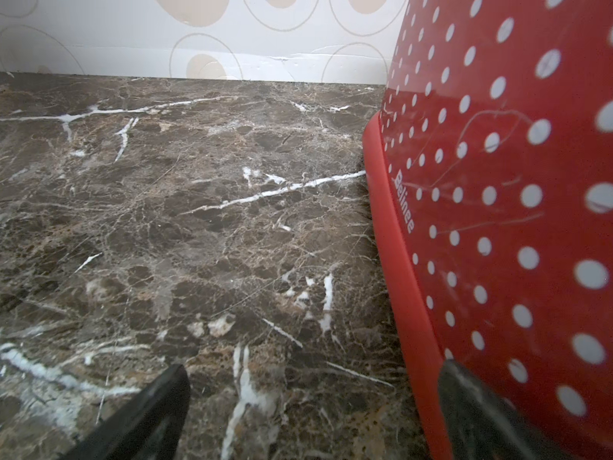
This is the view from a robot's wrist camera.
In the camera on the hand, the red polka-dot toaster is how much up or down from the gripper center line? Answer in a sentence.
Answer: Viewed through the wrist-mounted camera, the red polka-dot toaster is displaced vertically from the gripper's boresight by 76 millimetres up.
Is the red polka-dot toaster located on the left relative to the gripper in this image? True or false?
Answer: false
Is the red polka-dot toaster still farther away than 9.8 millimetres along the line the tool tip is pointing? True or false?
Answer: true
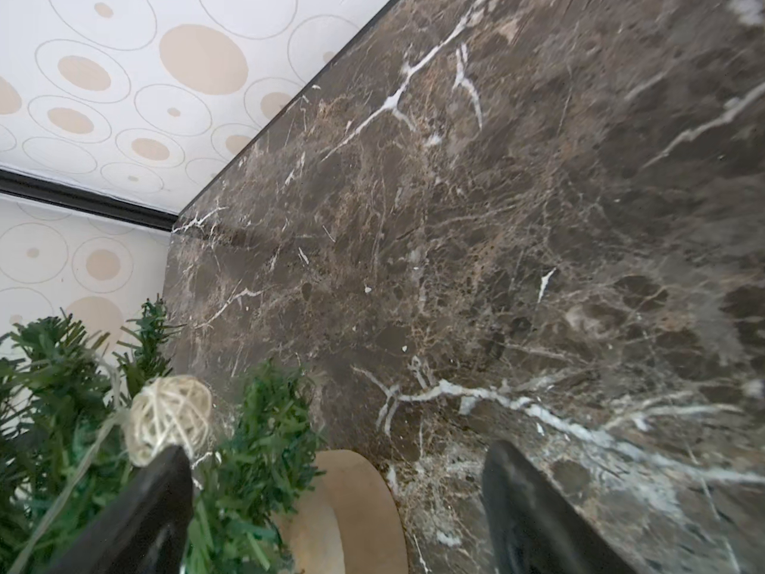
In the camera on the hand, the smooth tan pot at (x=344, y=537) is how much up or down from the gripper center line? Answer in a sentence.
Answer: Viewed through the wrist-mounted camera, the smooth tan pot is displaced vertically from the gripper's boresight by 150 millimetres down.
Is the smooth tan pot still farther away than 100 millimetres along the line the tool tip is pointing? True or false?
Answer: false
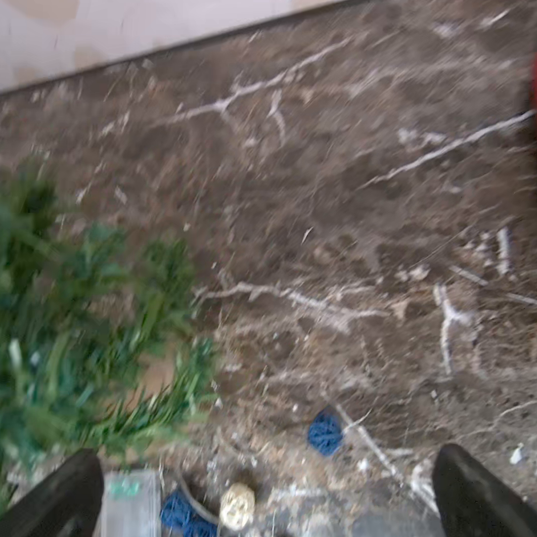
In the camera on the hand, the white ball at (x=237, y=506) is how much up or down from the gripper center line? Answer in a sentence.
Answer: Viewed through the wrist-mounted camera, the white ball at (x=237, y=506) is displaced vertically from the gripper's boresight by 194 millimetres down.
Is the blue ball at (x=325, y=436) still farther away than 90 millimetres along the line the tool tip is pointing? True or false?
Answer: true
